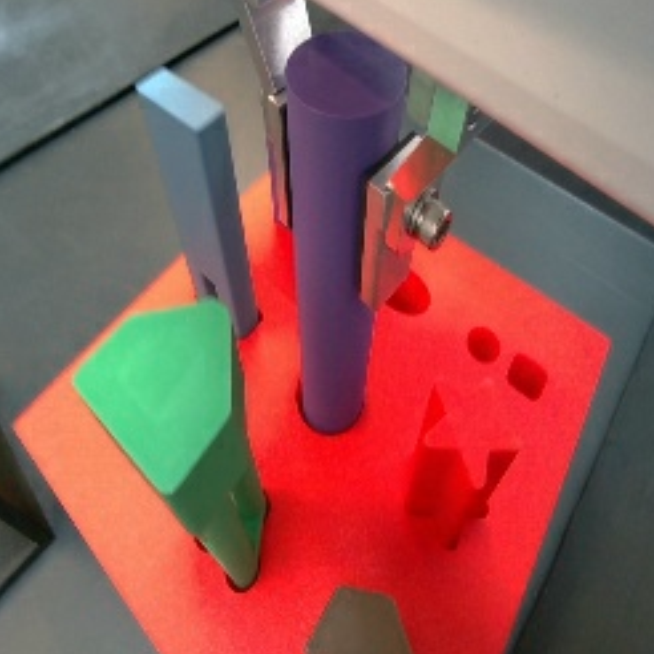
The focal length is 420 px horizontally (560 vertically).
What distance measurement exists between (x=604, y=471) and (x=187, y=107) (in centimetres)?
26.4

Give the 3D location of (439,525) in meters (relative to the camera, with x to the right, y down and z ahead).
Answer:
(0.049, 0.064, 0.179)

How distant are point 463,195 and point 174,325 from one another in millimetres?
307

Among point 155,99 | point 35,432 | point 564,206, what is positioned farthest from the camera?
point 564,206

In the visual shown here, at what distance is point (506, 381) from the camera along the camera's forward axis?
0.219 meters

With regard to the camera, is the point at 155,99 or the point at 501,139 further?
the point at 501,139

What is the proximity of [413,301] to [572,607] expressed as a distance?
0.482ft

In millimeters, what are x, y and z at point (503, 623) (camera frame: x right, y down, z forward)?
(71, 90, 168)

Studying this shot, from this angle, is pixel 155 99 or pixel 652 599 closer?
pixel 155 99

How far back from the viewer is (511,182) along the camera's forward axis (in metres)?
0.367

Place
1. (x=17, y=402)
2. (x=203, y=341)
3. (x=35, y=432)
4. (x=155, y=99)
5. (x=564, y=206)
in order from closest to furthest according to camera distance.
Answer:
(x=203, y=341) < (x=155, y=99) < (x=35, y=432) < (x=17, y=402) < (x=564, y=206)

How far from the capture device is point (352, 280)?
0.152m

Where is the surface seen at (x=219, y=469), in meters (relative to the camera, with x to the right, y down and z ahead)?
(-0.027, 0.027, 0.105)

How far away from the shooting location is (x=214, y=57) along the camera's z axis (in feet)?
1.544

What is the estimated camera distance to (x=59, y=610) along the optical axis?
0.216 metres

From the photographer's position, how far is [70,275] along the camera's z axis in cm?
32.3

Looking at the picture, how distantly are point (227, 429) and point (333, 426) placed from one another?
107 mm

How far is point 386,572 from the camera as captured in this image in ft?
0.582

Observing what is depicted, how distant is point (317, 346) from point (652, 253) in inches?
11.97

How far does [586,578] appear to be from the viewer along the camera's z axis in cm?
20.8

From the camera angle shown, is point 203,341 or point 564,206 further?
point 564,206

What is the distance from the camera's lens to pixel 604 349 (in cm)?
22.8
